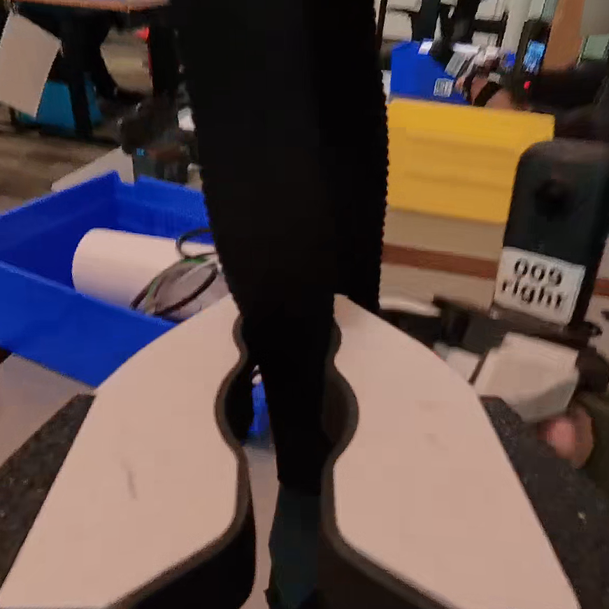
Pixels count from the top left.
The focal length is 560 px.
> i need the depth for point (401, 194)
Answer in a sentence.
Point (401, 194) appears at a camera distance of 79.0 cm.
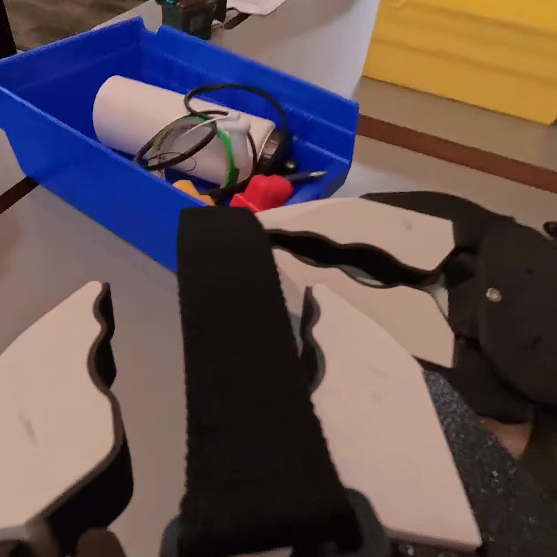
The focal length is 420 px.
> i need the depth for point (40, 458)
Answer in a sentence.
Point (40, 458) appears at a camera distance of 6.2 cm.
